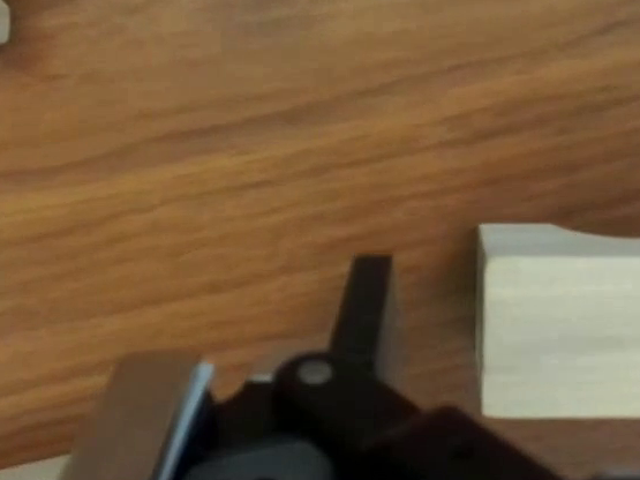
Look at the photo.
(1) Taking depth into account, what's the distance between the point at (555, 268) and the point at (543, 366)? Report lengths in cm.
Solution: The actual distance between the point at (555, 268) and the point at (543, 366) is close to 1.9 cm.
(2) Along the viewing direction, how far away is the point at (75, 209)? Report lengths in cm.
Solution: The point at (75, 209) appears at a camera distance of 19.4 cm.
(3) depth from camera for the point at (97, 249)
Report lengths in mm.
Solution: The point at (97, 249) sits 196 mm from the camera.
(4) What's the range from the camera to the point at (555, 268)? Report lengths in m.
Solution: Measured from the camera, the point at (555, 268) is 0.147 m away.
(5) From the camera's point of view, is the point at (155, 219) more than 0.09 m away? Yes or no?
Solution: Yes
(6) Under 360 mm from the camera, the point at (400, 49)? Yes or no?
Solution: Yes
